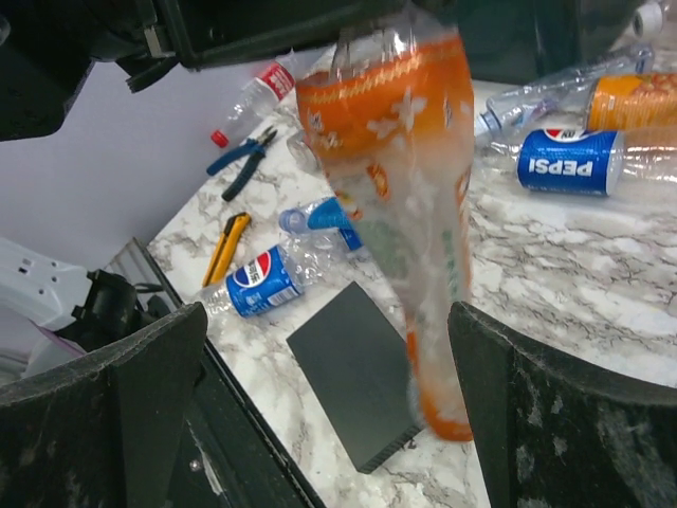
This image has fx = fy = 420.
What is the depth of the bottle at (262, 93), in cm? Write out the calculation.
Real span ≈ 22.0 cm
Edge pixels: (215, 143), (296, 58)
Span in pixels = √((296 - 215)² + (143 - 58)²) = 117 px
Distance = focal length × real span / span in pixels = 420 × 22.0 / 117 = 79.0 cm
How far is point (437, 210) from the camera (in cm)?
15.0
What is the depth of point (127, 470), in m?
0.096
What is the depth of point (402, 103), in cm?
13.1
